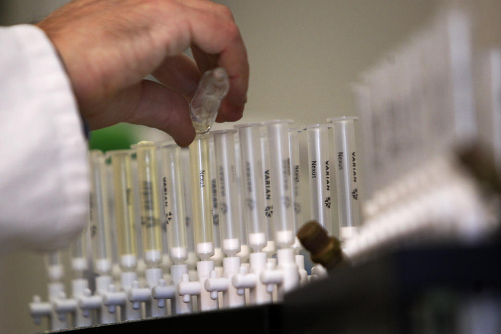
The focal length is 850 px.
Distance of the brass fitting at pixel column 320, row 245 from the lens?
339 mm

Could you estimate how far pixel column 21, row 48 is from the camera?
327 mm

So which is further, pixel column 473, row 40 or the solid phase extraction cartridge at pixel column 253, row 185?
the solid phase extraction cartridge at pixel column 253, row 185

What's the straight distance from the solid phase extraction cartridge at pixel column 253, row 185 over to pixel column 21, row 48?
173 mm

